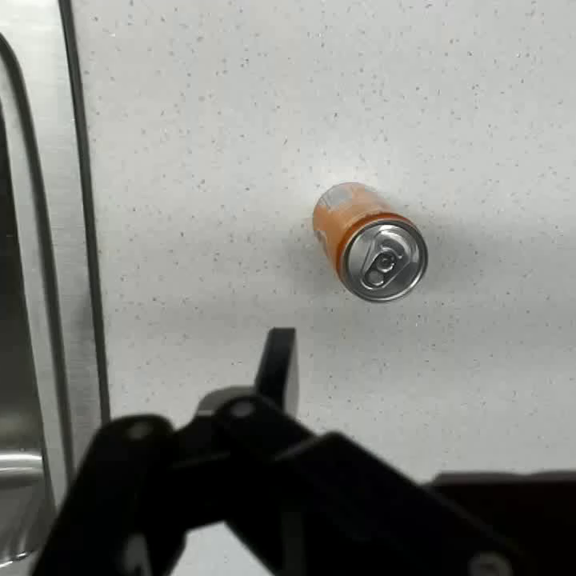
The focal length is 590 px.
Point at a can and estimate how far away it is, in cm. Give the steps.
Location: (373, 242)
Edge pixels: (330, 262), (407, 218)
Size in pixels = √((407 - 330)² + (262 - 218)²) = 89 px
Actual size ≈ 5.2 cm
Distance from the camera = focal length · actual size / size in pixels = 590 · 5.2 / 89 = 34.5 cm
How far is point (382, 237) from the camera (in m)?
0.34
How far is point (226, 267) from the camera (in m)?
0.44
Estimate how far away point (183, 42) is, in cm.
37.6
